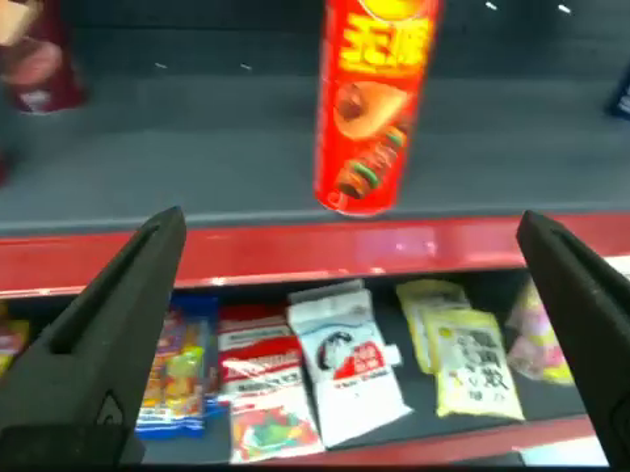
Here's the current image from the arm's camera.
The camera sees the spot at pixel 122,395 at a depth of 0.09 m.
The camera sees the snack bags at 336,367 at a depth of 0.64 m.
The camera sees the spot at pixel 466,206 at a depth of 0.33 m.
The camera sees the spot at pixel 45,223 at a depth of 0.29 m.
